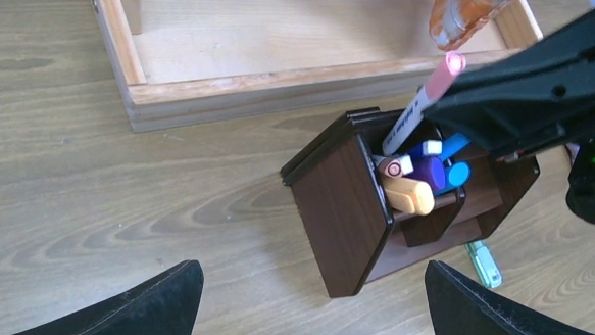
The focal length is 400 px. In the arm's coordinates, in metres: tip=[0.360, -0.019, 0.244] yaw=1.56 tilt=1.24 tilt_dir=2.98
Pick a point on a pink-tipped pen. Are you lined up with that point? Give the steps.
Pink-tipped pen: at (415, 115)
Going straight down, the gripper lands at: (215, 320)
Error right in the picture ≈ 0.092 m
Error up in the picture ≈ 0.120 m
Picture right, in the arm's axes = (cos(yaw), sin(yaw)) = (cos(1.56), sin(1.56)) = (0.011, 1.000)
Picture up, in the arm's axes = (-sin(yaw), cos(yaw)) = (-1.000, 0.011)
Move = error right · picture right + error up · picture up = 0.092 · (0.011, 1.000) + 0.120 · (-1.000, 0.011) = (-0.119, 0.093) m
Target = tip + move = (0.360, -0.019) + (-0.119, 0.093) = (0.241, 0.074) m
Distance to move = √((-0.119)² + 0.093²) = 0.151 m
Lined up (within 0.02 m)? 0.151 ≥ 0.02, so no
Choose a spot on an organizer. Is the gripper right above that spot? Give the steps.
Organizer: at (342, 220)
Going straight down, the gripper lands at: (215, 320)
Error right in the picture ≈ 0.084 m
Error up in the picture ≈ 0.078 m
Picture right, in the arm's axes = (cos(yaw), sin(yaw)) = (cos(1.56), sin(1.56)) = (0.011, 1.000)
Picture up, in the arm's axes = (-sin(yaw), cos(yaw)) = (-1.000, 0.011)
Move = error right · picture right + error up · picture up = 0.084 · (0.011, 1.000) + 0.078 · (-1.000, 0.011) = (-0.077, 0.085) m
Target = tip + move = (0.360, -0.019) + (-0.077, 0.085) = (0.283, 0.066) m
Distance to move = √((-0.077)² + 0.085²) = 0.115 m
Lined up (within 0.02 m)? 0.115 ≥ 0.02, so no
